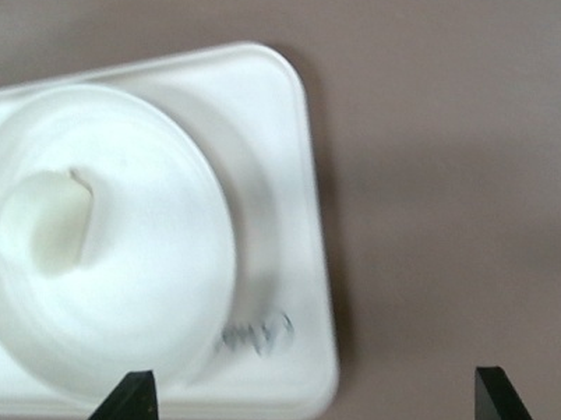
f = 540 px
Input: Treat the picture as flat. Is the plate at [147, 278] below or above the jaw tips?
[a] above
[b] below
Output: a
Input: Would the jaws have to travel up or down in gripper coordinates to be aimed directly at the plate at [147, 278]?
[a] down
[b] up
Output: a
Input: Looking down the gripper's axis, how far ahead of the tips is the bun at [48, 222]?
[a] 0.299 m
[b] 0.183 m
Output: b
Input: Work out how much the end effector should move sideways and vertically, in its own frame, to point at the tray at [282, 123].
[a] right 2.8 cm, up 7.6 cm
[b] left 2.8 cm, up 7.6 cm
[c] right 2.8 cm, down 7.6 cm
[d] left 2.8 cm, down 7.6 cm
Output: b
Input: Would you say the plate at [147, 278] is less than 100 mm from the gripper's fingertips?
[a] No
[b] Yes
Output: a
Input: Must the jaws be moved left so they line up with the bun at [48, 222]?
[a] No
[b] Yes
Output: b
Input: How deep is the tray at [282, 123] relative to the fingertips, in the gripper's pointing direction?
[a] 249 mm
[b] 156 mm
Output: b
